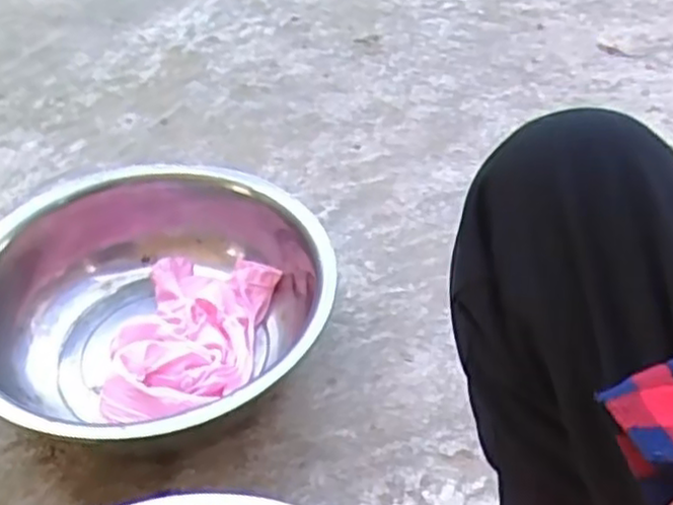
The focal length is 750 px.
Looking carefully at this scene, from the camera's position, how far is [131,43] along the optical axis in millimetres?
1496

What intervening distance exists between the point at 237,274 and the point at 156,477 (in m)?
0.267

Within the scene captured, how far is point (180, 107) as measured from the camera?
1.286 meters

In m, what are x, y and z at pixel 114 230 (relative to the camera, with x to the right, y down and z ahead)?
(-0.270, -0.026, 0.911)

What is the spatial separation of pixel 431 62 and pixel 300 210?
732 mm

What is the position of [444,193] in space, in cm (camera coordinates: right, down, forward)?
(15.6, -8.6, 108.2)

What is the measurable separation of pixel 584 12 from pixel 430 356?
1131mm

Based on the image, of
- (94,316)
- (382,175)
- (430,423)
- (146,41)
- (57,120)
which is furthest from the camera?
(146,41)

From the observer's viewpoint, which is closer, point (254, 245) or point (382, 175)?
point (254, 245)

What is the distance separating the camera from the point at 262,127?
1258 millimetres

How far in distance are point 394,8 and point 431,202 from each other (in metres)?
0.832

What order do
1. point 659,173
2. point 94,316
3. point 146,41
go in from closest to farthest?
point 659,173 → point 94,316 → point 146,41

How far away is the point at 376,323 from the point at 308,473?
0.214 metres

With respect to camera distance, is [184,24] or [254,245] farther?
[184,24]

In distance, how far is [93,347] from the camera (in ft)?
2.859

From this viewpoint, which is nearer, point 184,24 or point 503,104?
point 503,104

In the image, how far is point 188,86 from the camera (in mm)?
1364

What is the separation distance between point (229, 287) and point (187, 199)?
0.401 feet

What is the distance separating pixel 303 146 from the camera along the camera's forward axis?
119.6 cm

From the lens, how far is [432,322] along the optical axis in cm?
88.2

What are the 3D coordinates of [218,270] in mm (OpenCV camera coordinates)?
(-146, 22, 927)

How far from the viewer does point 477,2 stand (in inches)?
67.57

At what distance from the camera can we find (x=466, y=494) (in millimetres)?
708
